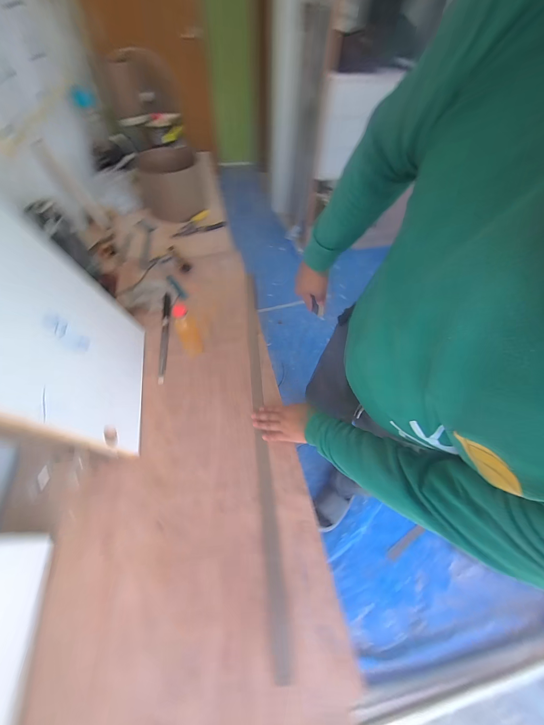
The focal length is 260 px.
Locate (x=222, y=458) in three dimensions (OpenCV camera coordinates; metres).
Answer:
(-0.114, 0.223, 0.613)

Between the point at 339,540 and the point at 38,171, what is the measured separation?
1789 mm

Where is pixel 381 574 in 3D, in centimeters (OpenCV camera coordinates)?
(41.6, 80.9, 100.6)

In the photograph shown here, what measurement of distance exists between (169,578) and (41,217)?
3.195ft

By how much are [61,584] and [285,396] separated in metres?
1.067

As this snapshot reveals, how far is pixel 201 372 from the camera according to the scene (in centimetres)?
74.5

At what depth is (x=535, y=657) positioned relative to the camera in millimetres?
870

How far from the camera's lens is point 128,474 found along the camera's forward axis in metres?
0.575

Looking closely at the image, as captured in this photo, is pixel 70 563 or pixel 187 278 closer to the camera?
pixel 70 563

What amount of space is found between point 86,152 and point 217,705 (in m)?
1.937

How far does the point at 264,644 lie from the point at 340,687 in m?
0.134

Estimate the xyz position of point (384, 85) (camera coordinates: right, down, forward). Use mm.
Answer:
(657, -1617, 1540)

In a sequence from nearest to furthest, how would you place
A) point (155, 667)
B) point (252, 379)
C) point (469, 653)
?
point (155, 667), point (252, 379), point (469, 653)

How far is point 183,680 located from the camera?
41.7 centimetres

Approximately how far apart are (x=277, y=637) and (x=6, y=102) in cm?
171.7

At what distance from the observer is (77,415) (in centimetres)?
53.3

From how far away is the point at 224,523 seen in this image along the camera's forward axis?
539 mm

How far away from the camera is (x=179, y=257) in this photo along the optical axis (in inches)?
40.09

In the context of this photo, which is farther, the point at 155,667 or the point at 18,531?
the point at 18,531

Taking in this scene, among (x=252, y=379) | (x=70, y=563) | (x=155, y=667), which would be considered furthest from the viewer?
(x=252, y=379)

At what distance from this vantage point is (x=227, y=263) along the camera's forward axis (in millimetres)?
1007

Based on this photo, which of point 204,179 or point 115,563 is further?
point 204,179

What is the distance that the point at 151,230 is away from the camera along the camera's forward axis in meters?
1.150
